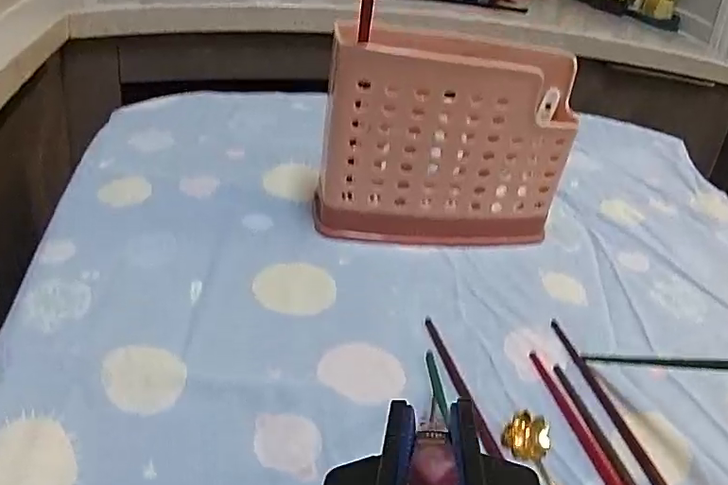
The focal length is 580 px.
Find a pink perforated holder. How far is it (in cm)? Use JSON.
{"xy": [444, 144], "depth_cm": 39.2}
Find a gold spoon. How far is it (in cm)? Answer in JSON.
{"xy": [525, 434], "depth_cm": 29.5}
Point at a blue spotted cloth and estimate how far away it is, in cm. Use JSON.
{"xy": [203, 333], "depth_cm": 32.0}
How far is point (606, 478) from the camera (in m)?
0.286
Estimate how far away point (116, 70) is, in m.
0.757
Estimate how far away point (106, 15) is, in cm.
69.2
